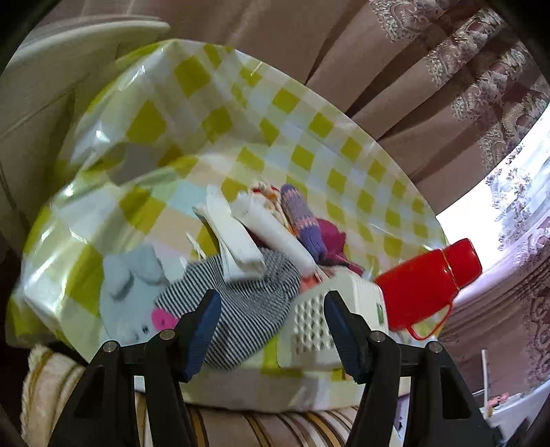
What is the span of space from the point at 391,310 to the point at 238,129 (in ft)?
1.491

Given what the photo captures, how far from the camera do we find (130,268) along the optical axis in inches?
6.51

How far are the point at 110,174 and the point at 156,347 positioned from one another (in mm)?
216

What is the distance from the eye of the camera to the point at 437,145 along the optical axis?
0.456m

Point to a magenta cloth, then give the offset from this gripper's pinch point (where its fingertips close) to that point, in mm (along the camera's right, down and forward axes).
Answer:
(332,240), offset (99, -30, 204)

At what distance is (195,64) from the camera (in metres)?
0.213

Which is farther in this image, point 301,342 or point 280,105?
point 280,105

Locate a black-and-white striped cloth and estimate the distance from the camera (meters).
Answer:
(248, 309), 0.199 meters

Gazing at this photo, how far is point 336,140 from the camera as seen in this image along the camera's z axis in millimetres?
505

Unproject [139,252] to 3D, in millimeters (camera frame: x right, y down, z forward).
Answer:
(-127, 15, 176)

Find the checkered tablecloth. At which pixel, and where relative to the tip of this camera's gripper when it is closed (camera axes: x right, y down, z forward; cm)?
(213, 113), offset (-9.6, -24.2, 17.1)

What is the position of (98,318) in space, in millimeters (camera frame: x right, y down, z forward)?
(-157, 74, 135)

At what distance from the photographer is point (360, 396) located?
0.774ft

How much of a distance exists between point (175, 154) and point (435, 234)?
2.438 feet

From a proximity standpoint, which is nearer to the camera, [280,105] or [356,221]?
[280,105]

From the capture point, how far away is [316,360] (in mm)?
166

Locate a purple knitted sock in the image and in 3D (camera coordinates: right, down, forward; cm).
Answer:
(303, 219), at (4.4, -2.4, 29.0)

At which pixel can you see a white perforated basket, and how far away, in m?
[310,324], 0.194 m

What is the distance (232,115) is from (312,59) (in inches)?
11.29

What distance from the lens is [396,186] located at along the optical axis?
58.7cm

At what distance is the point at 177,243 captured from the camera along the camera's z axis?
230 mm

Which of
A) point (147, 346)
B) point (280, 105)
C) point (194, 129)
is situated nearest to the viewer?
point (147, 346)

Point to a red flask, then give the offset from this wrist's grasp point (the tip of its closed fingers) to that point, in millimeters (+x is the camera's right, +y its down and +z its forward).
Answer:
[426,285], offset (274, 51, 162)
